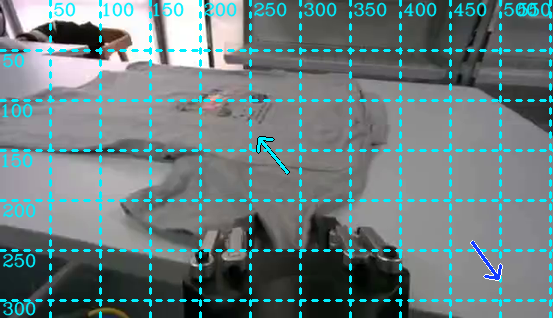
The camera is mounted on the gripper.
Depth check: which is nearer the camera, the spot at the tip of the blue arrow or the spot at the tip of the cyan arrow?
The spot at the tip of the blue arrow.

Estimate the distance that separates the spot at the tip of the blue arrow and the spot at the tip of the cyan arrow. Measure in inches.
10.5 inches.

